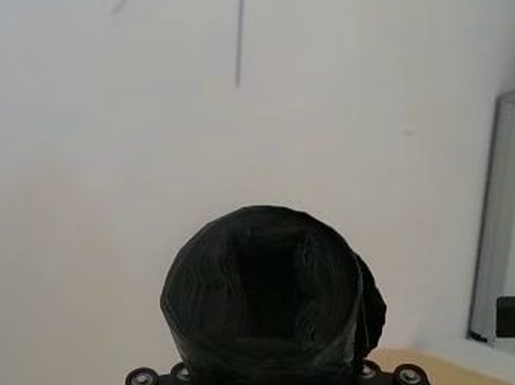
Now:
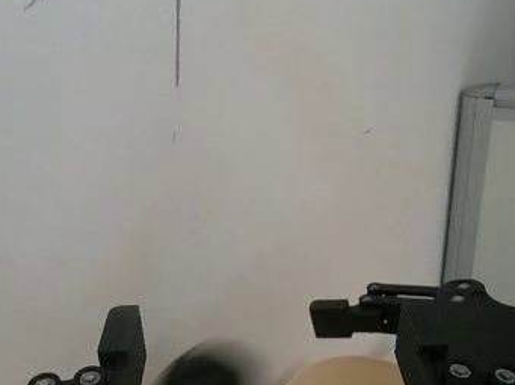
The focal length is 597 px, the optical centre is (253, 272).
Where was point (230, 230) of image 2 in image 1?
hidden
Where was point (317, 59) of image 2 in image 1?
[365, 63]
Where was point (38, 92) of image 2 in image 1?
[118, 90]
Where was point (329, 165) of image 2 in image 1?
[373, 165]
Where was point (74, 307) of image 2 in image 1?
[139, 292]
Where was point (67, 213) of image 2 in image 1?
[137, 203]
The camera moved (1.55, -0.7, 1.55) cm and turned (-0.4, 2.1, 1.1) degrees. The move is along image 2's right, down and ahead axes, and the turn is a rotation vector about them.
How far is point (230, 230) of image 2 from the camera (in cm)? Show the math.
Same point in image 1: hidden, so can't triangulate
Depth ≈ 34.3 cm
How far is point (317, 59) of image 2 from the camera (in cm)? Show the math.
Same point in image 1: (365, 63)
Lens distortion: small
Corrected for the turn = (365, 63) rotated by (0.4, -2.1, -1.1) degrees = (339, 58)
Parallax in x = 339 - 317 = 22 px
Pixels from centre = 339 - 253 = 86 px
Depth = (focal length × move right - pixels from centre × move ahead) / parallax = (597 × 1.55 - 86 × 1.55) / 22 = (925.35 - 133.3) / 22 = 792.05 / 22 = 36.0 cm
